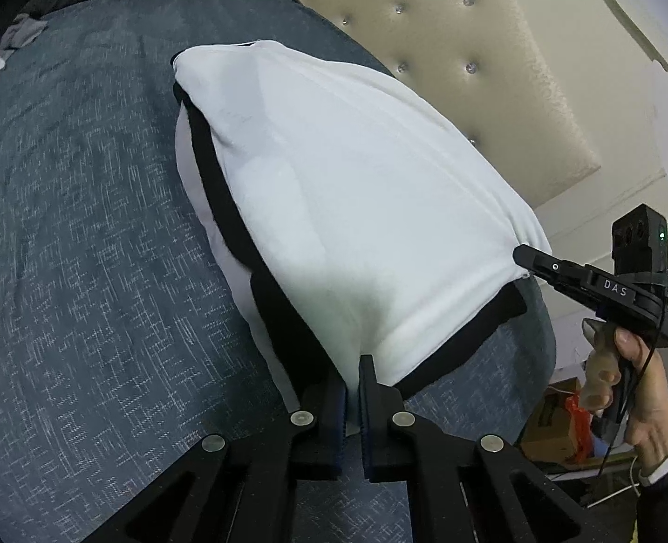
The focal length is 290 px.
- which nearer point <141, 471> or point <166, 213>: point <141, 471>
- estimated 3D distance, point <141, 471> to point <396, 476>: 0.16 m
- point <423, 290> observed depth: 0.14 m
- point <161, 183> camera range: 0.20 m
